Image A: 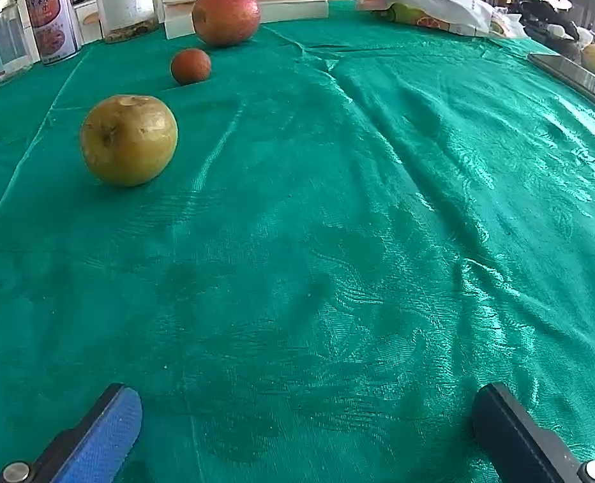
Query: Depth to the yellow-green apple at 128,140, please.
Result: 0.166 m
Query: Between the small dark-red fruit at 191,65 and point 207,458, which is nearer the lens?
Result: point 207,458
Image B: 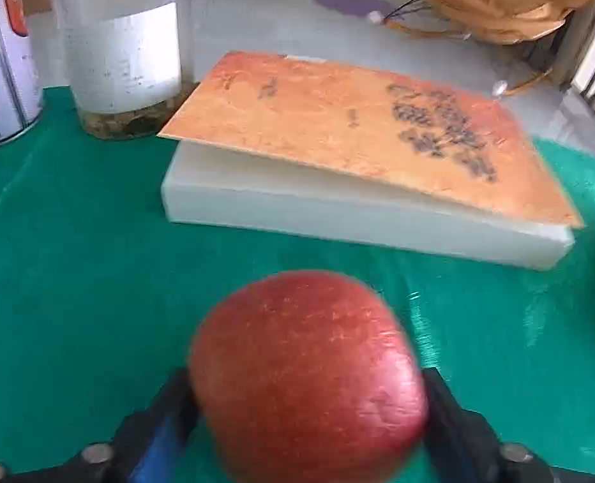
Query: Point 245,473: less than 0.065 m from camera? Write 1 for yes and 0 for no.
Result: 0
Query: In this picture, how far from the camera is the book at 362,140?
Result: 0.175 m
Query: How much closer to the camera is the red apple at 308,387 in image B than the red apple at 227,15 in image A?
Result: 0.248 m
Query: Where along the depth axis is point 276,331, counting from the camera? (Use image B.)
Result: 0.084 m
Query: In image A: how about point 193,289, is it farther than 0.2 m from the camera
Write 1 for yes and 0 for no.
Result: 0
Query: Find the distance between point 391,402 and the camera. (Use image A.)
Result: 0.108 m
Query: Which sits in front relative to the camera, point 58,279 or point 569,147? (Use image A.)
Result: point 58,279
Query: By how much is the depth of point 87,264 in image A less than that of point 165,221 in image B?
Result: 0.024 m
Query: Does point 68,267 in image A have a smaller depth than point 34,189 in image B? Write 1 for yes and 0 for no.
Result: 1
